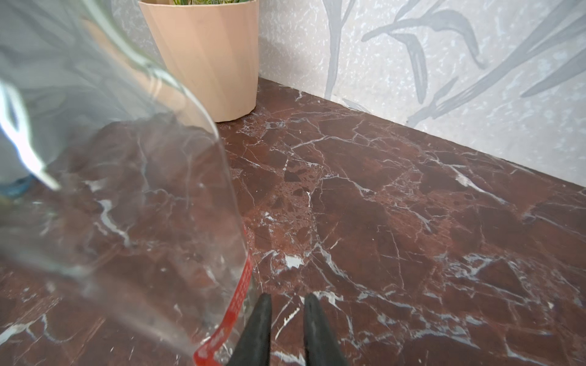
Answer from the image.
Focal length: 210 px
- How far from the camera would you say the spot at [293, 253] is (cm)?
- 24 centimetres
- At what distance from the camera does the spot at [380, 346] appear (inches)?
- 7 inches
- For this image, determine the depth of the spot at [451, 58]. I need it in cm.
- 36 centimetres
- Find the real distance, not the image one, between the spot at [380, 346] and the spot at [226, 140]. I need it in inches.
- 14 inches
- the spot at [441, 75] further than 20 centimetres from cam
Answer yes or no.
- Yes
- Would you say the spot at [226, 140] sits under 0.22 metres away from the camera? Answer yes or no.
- No
